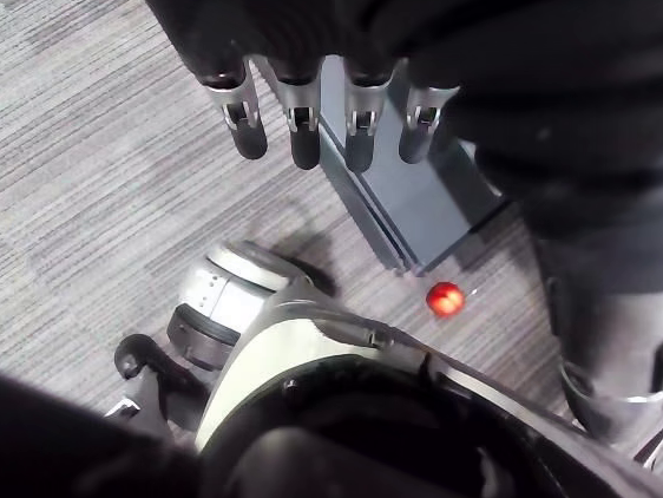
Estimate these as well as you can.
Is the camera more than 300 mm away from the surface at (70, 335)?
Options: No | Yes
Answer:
Yes
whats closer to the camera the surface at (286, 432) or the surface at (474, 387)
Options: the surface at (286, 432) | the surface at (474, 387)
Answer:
the surface at (286, 432)
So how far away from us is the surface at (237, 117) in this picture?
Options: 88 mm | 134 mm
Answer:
134 mm
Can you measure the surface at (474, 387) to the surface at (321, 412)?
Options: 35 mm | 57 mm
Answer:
57 mm
